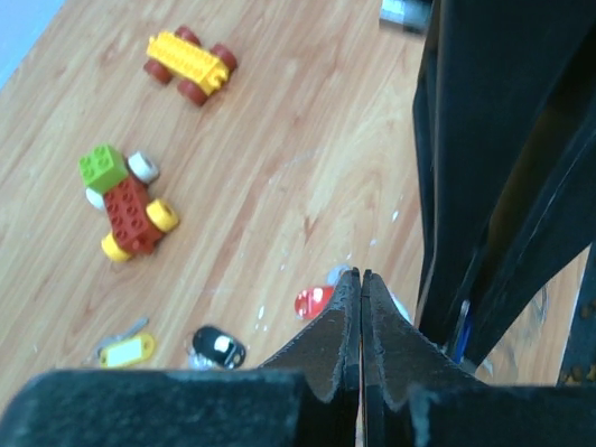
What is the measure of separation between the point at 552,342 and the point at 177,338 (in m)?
0.28

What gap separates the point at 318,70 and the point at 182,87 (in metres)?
0.14

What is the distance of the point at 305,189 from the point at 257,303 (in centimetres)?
10.0

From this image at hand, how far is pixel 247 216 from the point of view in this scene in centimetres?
41.7

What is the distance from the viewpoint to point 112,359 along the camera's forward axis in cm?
40.5

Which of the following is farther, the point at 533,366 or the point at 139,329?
the point at 139,329

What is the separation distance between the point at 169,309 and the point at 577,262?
0.31 meters

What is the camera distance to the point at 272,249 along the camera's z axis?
0.39 metres

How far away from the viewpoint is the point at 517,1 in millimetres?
58

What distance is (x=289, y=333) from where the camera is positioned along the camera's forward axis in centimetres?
35.7

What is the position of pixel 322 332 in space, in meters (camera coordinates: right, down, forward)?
(0.005, 0.021, 0.095)

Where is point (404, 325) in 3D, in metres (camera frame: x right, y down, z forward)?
(0.022, 0.021, 0.098)

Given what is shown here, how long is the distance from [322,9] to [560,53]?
0.47 metres

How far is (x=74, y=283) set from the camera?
46.7 cm

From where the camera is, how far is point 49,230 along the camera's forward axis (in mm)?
513

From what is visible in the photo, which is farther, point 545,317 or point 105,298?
point 105,298

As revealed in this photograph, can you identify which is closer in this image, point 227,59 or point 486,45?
point 486,45

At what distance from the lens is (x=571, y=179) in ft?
0.27

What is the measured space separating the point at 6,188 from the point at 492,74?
0.61m

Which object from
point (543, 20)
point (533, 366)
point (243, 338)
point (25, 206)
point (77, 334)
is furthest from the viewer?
point (25, 206)

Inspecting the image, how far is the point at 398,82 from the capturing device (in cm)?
41.2

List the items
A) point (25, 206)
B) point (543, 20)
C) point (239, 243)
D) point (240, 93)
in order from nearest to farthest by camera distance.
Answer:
1. point (543, 20)
2. point (239, 243)
3. point (240, 93)
4. point (25, 206)

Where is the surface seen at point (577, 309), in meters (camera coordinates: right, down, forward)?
(0.178, 0.055, 0.287)
